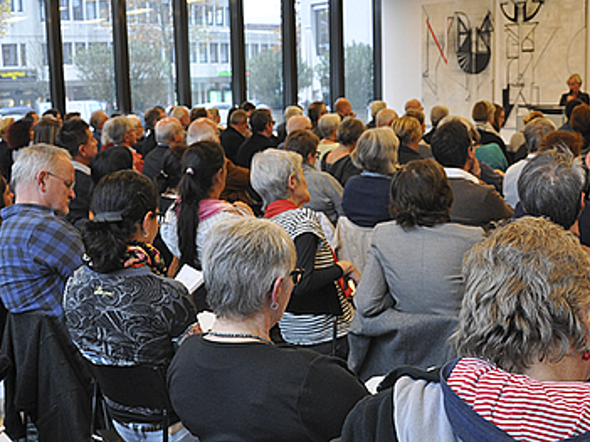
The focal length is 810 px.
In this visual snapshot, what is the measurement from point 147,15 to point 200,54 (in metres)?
1.05

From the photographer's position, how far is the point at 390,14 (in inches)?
595

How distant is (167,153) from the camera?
6.32 metres

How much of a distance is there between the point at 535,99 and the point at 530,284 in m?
12.2

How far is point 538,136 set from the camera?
605cm

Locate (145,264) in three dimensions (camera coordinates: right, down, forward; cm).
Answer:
(-53, 16, 294)

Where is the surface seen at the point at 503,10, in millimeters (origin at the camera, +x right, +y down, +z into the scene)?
(3399, -3417, 13288)

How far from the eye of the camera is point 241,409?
192 cm

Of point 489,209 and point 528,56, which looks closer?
point 489,209

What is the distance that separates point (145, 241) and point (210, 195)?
0.98 meters

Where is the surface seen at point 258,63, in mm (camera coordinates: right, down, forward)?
(-614, -2653, 13894)

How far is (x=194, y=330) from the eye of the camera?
2653 millimetres

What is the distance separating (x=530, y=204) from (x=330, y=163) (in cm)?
325

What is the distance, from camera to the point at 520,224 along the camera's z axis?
5.85ft

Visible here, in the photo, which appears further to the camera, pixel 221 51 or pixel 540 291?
pixel 221 51

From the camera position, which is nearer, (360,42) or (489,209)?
(489,209)

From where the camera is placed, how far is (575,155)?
19.5 ft

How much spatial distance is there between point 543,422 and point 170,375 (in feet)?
3.84

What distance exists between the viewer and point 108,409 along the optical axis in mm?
2912

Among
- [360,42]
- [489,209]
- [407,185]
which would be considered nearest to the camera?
[407,185]

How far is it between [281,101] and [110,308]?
11.7 metres

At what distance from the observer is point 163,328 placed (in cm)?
276

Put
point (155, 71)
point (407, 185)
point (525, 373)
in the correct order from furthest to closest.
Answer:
point (155, 71) > point (407, 185) > point (525, 373)
